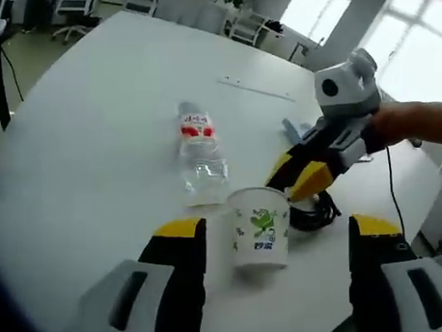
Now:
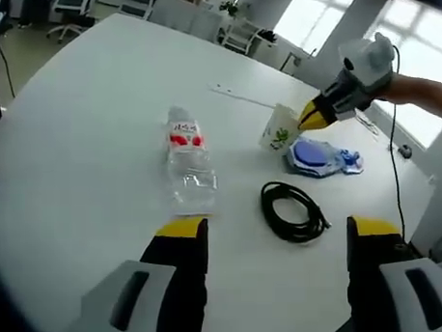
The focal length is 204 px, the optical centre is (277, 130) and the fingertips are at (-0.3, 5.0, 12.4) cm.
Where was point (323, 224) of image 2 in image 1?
[334, 211]
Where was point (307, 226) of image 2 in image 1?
[317, 214]
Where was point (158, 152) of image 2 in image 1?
[170, 143]
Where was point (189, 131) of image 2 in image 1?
[200, 123]
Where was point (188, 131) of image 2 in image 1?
[199, 123]
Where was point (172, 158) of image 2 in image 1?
[183, 150]
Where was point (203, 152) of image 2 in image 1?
[214, 143]
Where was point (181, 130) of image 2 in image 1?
[192, 122]
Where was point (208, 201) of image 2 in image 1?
[219, 190]
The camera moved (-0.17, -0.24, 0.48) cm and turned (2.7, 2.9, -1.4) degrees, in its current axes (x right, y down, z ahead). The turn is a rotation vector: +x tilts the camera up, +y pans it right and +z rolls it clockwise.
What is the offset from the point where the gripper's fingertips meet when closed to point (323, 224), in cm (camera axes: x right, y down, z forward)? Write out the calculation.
In image 1: (334, 211)
Lens distortion: too large to triangulate
Estimated depth ≈ 29.5 cm
Right of the camera ≈ 7.3 cm
Down from the camera ≈ 15.0 cm
From the fingertips = (right, down, depth) - fingertips = (7.3, 15.0, 29.5) - (-0.3, 5.0, 12.4) = (7.6, 10.0, 17.1) cm
Between the fingers? no
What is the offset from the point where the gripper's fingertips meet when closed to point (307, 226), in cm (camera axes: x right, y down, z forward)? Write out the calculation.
In image 1: (317, 214)
Lens distortion: too large to triangulate
Estimated depth ≈ 28.5 cm
Right of the camera ≈ 4.5 cm
Down from the camera ≈ 14.7 cm
From the fingertips = (right, down, depth) - fingertips = (4.5, 14.7, 28.5) - (-0.3, 5.0, 12.4) = (4.8, 9.7, 16.1) cm
Between the fingers? no
